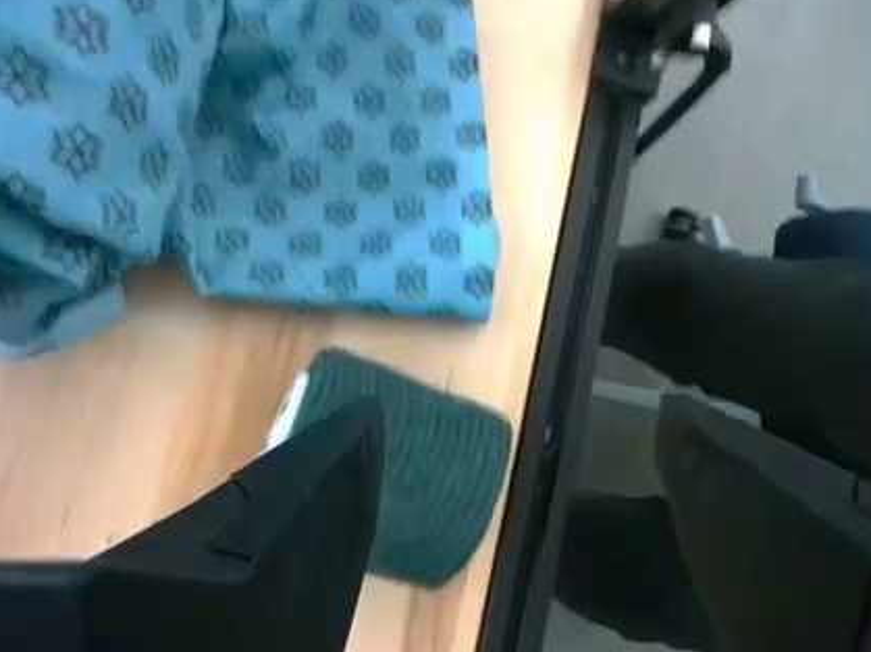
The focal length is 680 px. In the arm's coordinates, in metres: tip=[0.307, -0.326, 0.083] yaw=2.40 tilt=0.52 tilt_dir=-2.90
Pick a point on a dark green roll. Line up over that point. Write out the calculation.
Dark green roll: pixel (400, 486)
Going straight down, the gripper lands at: (435, 397)
Gap right in the image ≈ -0.010 m
Gap up in the image ≈ -0.020 m
Image right, in the arm's axes = (cos(yaw), sin(yaw)) = (cos(2.40), sin(2.40)) = (-0.737, 0.675)
Image up, in the arm's axes = (-sin(yaw), cos(yaw)) = (-0.675, -0.737)
Move = gap right * image right + gap up * image up = -0.010 * (-0.737, 0.675) + (-0.020) * (-0.675, -0.737) = (0.021, 0.008) m
Target = tip + move = (0.307, -0.326) + (0.021, 0.008) = (0.328, -0.318) m
Length of the move = sqrt(0.021^2 + 0.008^2) = 0.022 m
Lined up already (within 0.02 m)? 0.022 >= 0.02, so no
